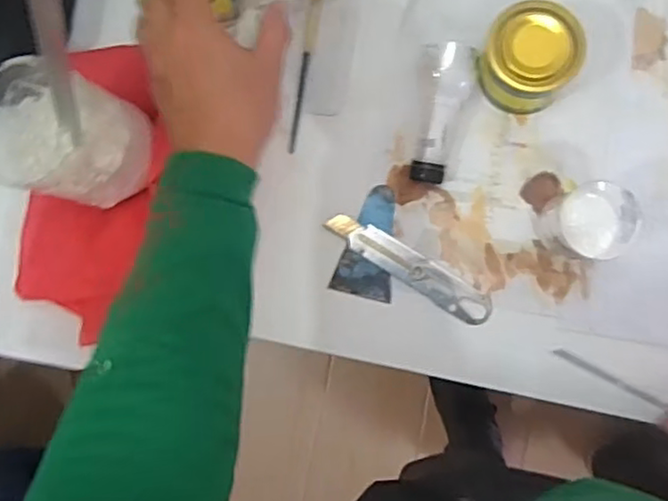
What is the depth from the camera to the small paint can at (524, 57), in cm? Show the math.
Edge pixels: (531, 0), (531, 113)
Actual span parallel to the image plane ~ 9.5 cm
Span in pixels = 113 - 0 = 113 px
Focal length ~ 660 px
Distance from the camera = focal length * actual span / span in pixels = 660 * 9.5 / 113 = 55.5 cm
